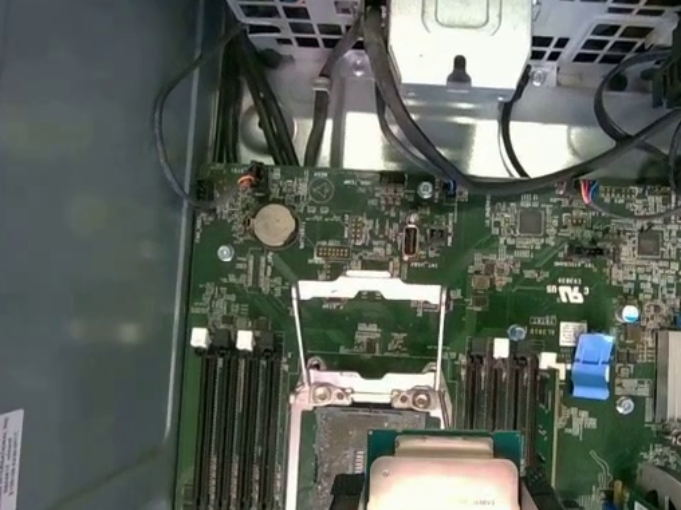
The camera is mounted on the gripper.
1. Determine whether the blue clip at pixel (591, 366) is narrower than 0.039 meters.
yep
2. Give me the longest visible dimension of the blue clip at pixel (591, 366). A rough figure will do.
0.03 meters
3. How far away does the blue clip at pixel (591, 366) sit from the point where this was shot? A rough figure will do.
0.25 meters
